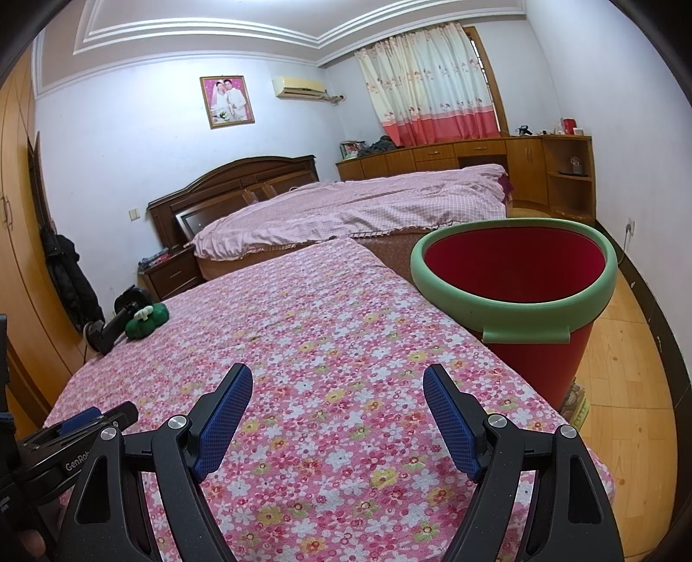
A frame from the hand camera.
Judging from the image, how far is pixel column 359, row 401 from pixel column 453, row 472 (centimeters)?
Roughly 7.4cm
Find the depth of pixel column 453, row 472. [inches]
Roughly 3.7in
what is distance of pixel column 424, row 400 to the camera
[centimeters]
Roughly 13.8cm
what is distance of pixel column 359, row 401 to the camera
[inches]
Roughly 6.1in
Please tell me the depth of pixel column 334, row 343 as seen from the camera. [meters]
Roughly 0.219m
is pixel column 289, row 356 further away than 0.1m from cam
Yes
